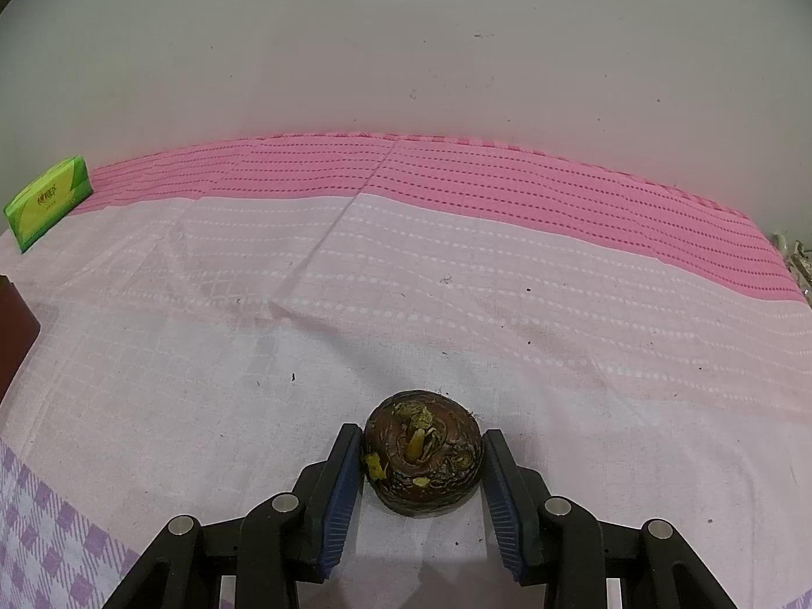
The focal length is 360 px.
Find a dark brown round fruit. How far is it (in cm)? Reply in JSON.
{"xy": [423, 445], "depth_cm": 10.3}
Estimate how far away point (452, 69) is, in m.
0.277
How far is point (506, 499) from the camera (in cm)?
8.1
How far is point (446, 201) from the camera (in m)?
0.243
